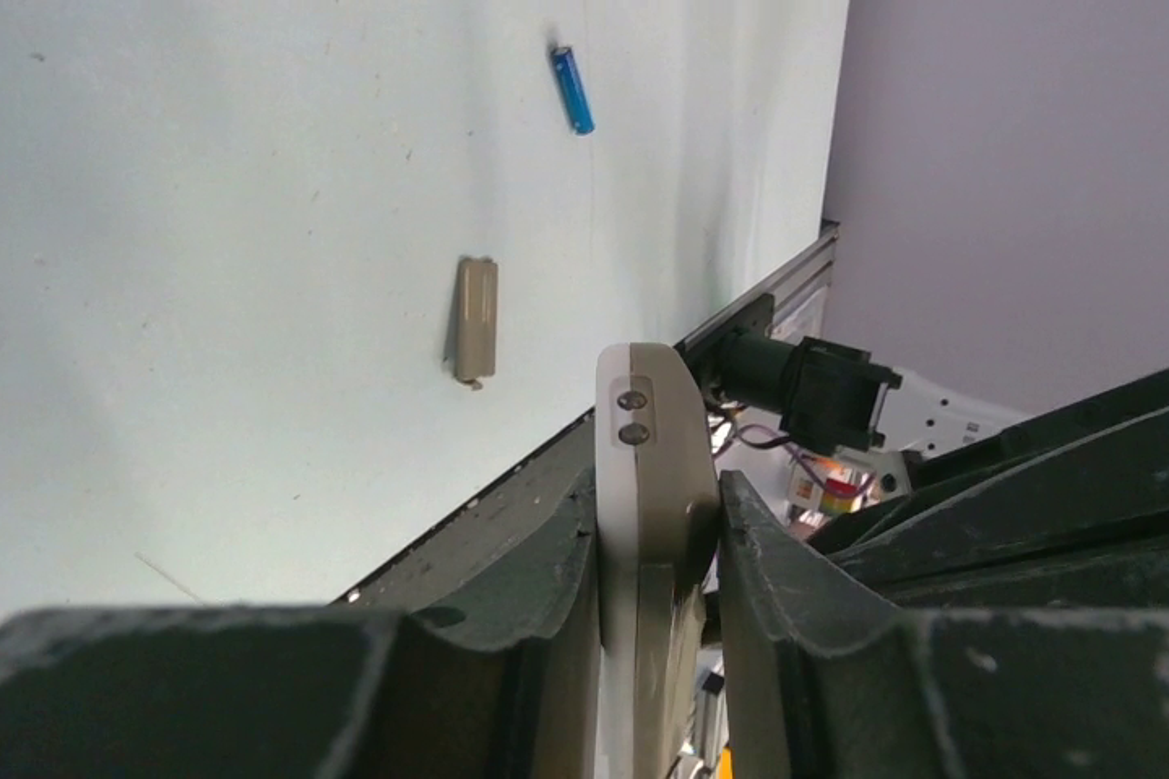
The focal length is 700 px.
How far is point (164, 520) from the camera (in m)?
0.231
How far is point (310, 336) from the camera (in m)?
0.261
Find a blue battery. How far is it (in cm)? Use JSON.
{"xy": [575, 90], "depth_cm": 34.5}
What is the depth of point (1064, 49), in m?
0.646
